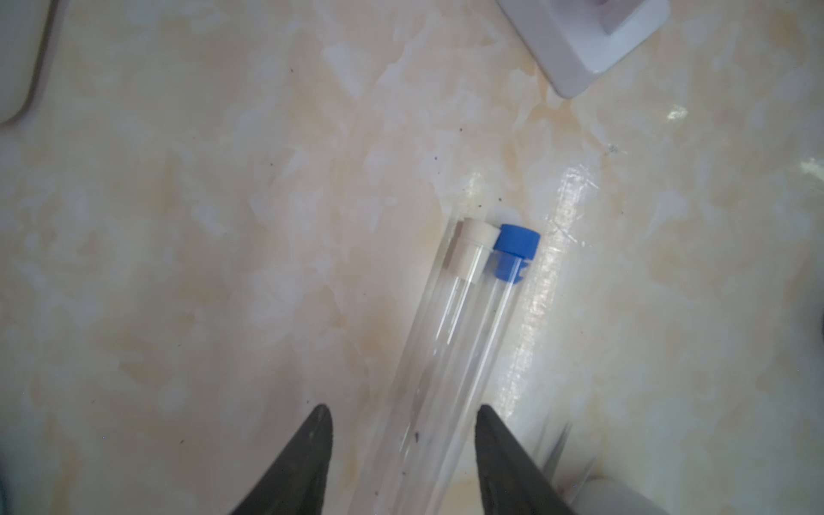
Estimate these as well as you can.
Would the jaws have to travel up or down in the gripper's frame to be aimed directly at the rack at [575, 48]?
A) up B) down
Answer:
A) up
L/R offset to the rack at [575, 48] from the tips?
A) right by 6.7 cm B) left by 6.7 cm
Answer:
A) right by 6.7 cm
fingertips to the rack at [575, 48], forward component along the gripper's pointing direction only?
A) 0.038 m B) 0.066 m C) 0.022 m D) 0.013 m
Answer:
B) 0.066 m
